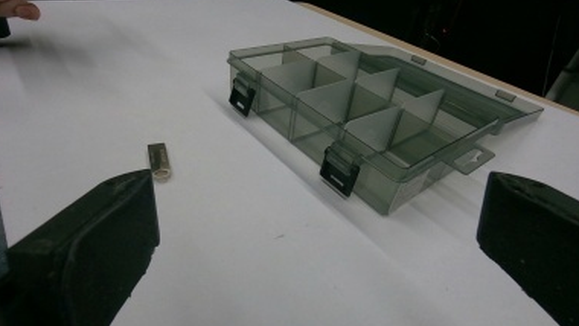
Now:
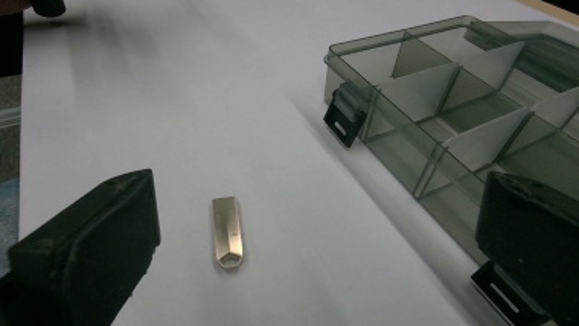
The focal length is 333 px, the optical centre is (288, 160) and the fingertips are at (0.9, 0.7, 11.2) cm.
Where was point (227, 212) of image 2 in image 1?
[159, 150]
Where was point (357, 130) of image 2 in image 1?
[250, 102]
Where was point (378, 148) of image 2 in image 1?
[268, 117]
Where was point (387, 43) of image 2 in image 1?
[273, 52]
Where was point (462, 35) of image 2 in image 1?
[328, 51]
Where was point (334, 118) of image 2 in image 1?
[236, 99]
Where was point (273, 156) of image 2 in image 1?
[192, 123]
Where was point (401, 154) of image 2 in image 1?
[283, 118]
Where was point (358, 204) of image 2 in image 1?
[252, 147]
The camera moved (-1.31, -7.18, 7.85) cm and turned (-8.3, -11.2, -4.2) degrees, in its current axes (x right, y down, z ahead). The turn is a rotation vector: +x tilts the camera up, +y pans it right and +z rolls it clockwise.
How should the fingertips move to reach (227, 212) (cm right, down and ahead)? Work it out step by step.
Same point in image 1: (159, 150)
Lens distortion: small
With the camera's turn undone = (159, 150) rotated by (8.3, 11.2, 4.2) degrees = (231, 96)
Shift in y = 96 − 212 = -116 px
Pixels from centre = 96 − 160 = -64 px
Depth = (focal length × move down − pixels from centre × move ahead) ÷ shift = (333 × (-7.18) − (-64) × 7.85) ÷ (-116) = (-2390.94 − (-502.4)) ÷ (-116) = -1888.54 ÷ (-116) = 16.3 cm
Right of the camera = (x − centre x) × depth ÷ focal length = (227 − 288) × 16.3 ÷ 333 = -3.0 cm
Down from the camera = (y − centre y) × depth ÷ focal length = (212 − 160) × 16.3 ÷ 333 = 2.5 cm
From the fingertips = (right, down, depth) − fingertips = (-3.0, 2.5, 16.3) − (0.9, 0.7, 11.2) = (-3.9, 1.8, 5.1) cm
Between the fingers? no
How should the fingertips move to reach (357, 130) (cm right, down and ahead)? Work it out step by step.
Same point in image 1: (250, 102)
Lens distortion: small
With the camera's turn undone = (250, 102) rotated by (8.3, 11.2, 4.2) degrees = (322, 50)
Shift in y = 50 − 130 = -80 px
Pixels from centre = 50 − 160 = -110 px
Depth = (focal length × move down − pixels from centre × move ahead) ÷ shift = (333 × (-7.18) − (-110) × 7.85) ÷ (-80) = (-2390.94 − (-863.5)) ÷ (-80) = -1527.44 ÷ (-80) = 19.1 cm
Right of the camera = (x − centre x) × depth ÷ focal length = (357 − 288) × 19.1 ÷ 333 = 4.0 cm
Down from the camera = (y − centre y) × depth ÷ focal length = (130 − 160) × 19.1 ÷ 333 = -1.7 cm
From the fingertips = (right, down, depth) − fingertips = (4.0, -1.7, 19.1) − (0.9, 0.7, 11.2) = (3.1, -2.4, 7.9) cm
Between the fingers? no
